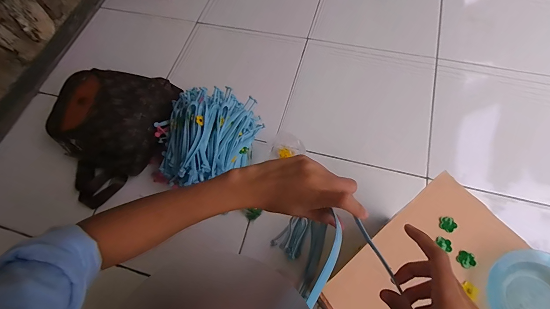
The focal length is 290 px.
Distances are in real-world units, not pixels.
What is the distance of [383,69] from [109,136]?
84.7 centimetres

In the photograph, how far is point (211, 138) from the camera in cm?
65.6

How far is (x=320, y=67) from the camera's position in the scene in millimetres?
973

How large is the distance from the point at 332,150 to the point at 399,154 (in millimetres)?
269

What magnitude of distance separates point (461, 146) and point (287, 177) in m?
1.057

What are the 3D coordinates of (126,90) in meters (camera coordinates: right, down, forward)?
(-0.352, -0.153, 0.699)

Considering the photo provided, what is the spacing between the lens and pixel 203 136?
63.9 cm

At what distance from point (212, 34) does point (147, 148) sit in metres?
0.486

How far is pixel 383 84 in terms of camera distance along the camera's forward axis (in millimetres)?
1015

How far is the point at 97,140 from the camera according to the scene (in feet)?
2.272

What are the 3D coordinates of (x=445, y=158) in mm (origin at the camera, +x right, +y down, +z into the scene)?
(669, 14, 1152)

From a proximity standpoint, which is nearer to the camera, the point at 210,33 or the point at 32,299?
the point at 32,299

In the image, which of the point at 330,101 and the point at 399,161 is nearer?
the point at 330,101

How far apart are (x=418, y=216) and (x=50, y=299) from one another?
464 millimetres

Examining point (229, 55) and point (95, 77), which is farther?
point (229, 55)

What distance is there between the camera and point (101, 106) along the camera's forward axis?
2.245 feet

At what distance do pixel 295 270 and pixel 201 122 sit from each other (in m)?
0.385

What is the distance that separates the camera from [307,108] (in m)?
1.027

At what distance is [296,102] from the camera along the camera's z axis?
1.010 metres

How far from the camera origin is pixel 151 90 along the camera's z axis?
0.726 metres

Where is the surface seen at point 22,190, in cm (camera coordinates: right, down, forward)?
(-72.9, 10.4, 84.7)

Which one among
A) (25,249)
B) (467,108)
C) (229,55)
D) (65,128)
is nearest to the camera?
(25,249)

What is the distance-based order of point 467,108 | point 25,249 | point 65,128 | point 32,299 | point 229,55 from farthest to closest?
point 467,108, point 229,55, point 65,128, point 25,249, point 32,299
